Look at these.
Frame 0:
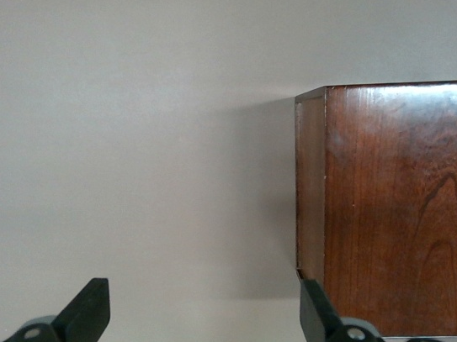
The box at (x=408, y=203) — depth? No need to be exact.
42 cm
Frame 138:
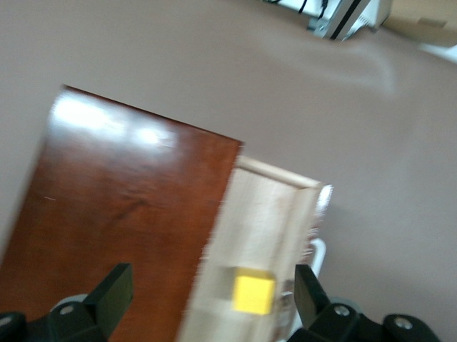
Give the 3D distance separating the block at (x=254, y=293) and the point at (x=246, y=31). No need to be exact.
52 cm
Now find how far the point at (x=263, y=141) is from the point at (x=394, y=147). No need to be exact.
27 cm
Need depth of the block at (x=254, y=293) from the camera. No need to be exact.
39 cm
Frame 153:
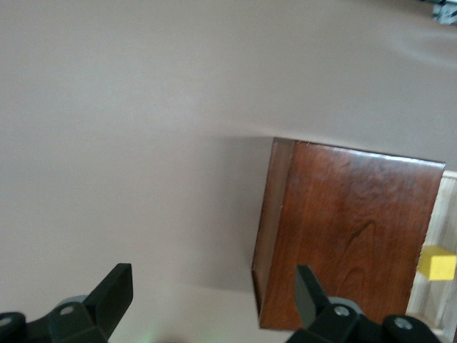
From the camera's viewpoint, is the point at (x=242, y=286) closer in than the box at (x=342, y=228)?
no
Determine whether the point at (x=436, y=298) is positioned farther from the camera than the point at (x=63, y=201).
no
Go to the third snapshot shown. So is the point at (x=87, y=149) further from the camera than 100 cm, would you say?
no
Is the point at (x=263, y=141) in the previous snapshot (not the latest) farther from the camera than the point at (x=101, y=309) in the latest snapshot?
yes
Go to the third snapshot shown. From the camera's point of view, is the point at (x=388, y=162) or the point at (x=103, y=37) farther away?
the point at (x=103, y=37)
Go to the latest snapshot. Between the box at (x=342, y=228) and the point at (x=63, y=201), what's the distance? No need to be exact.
64 cm
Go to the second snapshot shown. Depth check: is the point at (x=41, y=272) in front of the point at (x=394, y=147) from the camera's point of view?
yes
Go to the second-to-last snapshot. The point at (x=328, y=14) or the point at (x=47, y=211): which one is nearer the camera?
the point at (x=47, y=211)
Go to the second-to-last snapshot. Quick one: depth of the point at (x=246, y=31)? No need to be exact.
59 cm
